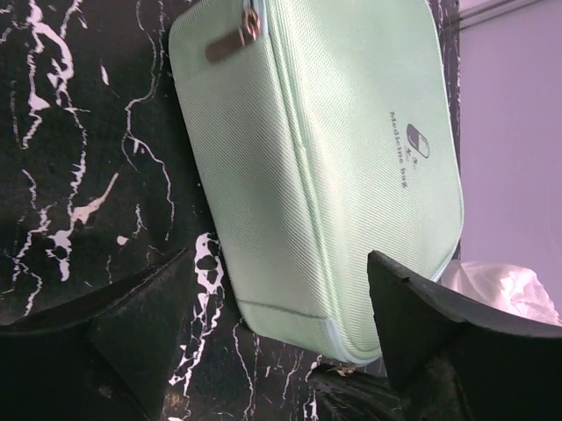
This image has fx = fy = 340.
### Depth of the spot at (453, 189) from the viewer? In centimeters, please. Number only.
32.5

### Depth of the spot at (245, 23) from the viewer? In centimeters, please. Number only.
16.6

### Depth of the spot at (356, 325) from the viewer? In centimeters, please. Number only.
20.4

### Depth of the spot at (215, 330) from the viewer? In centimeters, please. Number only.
24.7

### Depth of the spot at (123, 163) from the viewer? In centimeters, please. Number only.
20.2

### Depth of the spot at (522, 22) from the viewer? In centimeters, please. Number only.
66.5

